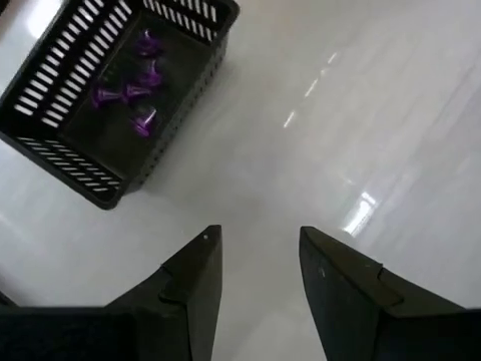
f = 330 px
what's the in-plane offset to the black basket at (114, 95) from the tool tip's line
A rough figure will do. Spell it out.
Answer: Left four inches and up one inch.
By how much should the gripper move forward to bring its tips level with the black basket at (114, 95)? A rough figure will do. Spell it out.
Answer: Seven inches.
